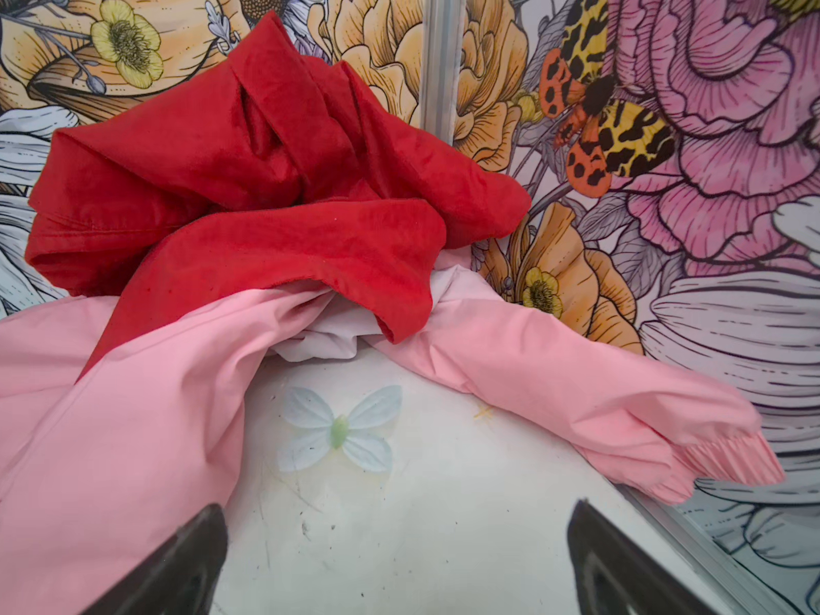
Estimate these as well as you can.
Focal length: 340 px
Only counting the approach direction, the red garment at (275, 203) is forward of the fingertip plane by 23.4 centimeters.
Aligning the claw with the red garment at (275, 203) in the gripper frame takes 9.6 centimeters left and 4.2 centimeters up.
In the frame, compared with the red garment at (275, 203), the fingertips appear lower.
